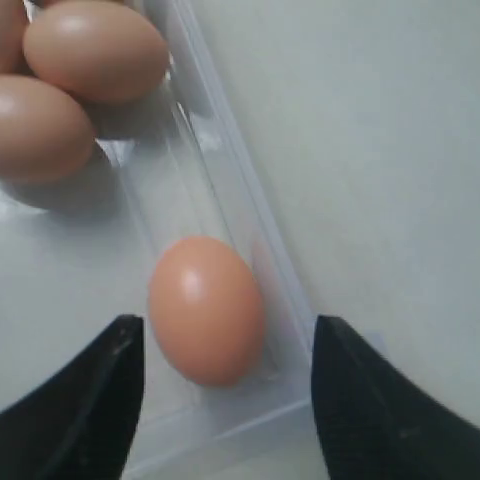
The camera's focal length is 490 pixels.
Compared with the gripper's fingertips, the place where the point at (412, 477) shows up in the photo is lower.
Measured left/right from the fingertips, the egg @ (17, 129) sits 7.6 cm left.
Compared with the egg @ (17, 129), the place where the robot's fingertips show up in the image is lower.
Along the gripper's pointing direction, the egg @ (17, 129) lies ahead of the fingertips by 7.7 cm.
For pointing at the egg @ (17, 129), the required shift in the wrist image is up.
